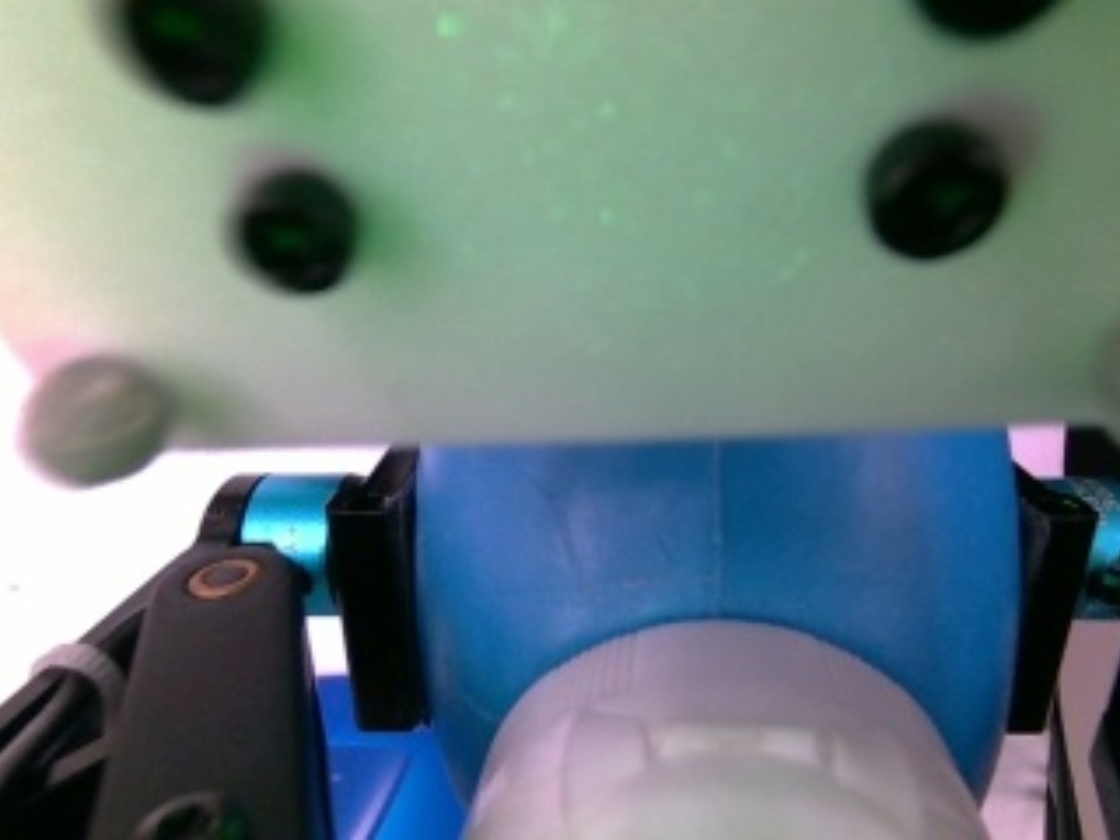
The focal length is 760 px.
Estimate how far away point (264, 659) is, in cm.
6.2
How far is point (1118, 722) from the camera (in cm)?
7.3
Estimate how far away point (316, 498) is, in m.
0.087
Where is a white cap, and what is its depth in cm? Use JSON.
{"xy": [715, 726], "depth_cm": 5.8}
